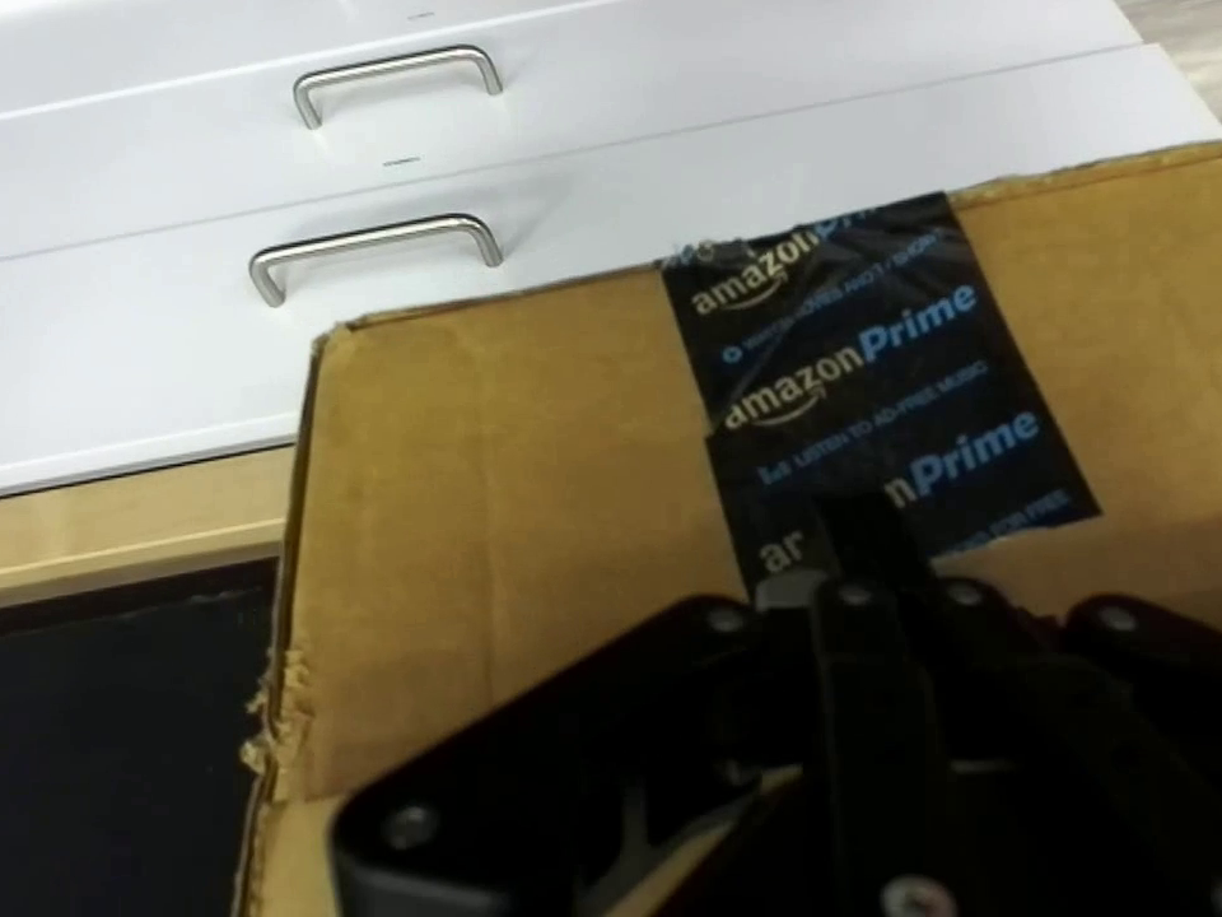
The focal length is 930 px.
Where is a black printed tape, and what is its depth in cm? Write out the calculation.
Pixel: (859, 369)
Endpoints: (711, 430), (1019, 352)
Span in pixels = √((1019 - 711)² + (430 - 352)²) = 318 px
Physical span ≈ 6.1 cm
Distance = focal length × physical span / span in pixels = 930 × 6.1 / 318 = 17.8 cm
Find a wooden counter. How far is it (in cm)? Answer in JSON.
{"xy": [57, 534], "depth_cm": 37.6}
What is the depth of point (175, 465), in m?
0.40
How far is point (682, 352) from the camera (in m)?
0.19
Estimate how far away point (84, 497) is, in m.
0.39
